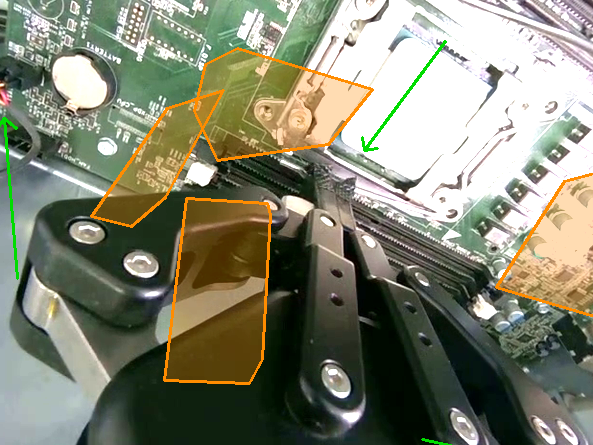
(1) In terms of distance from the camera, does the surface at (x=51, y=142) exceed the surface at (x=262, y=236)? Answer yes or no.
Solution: yes
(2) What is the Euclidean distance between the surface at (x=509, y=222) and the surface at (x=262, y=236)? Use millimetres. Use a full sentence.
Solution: The surface at (x=509, y=222) and the surface at (x=262, y=236) are 119 mm apart.
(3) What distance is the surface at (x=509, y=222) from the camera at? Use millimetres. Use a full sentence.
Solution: In this image, the depth of the surface at (x=509, y=222) is roughly 166 mm.
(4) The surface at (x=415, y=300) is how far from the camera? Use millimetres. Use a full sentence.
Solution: The estimated depth of the surface at (x=415, y=300) from the camera is 98 mm.
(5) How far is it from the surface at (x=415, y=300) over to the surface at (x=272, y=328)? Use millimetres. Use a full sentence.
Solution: The vector from the surface at (x=415, y=300) to the surface at (x=272, y=328) has a length of 41 mm.
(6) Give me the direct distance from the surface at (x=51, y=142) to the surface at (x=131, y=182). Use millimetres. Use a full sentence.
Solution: The Euclidean distance from the surface at (x=51, y=142) to the surface at (x=131, y=182) measures 35 mm.
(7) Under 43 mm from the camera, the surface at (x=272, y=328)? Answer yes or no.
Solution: no
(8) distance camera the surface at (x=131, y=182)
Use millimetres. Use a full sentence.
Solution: The estimated depth of the surface at (x=131, y=182) from the camera is 169 mm.
